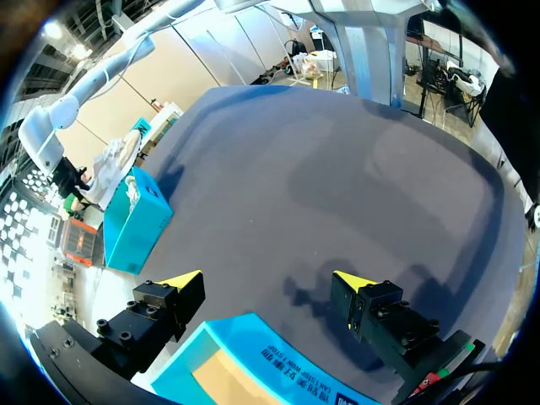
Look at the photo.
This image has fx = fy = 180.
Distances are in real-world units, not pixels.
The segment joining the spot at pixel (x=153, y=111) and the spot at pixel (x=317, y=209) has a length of 2330 millimeters.
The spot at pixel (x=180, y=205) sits 540 millimeters from the camera.
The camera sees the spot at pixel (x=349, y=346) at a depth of 217 millimeters.
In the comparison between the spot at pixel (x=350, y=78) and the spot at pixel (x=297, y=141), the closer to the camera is the spot at pixel (x=297, y=141).
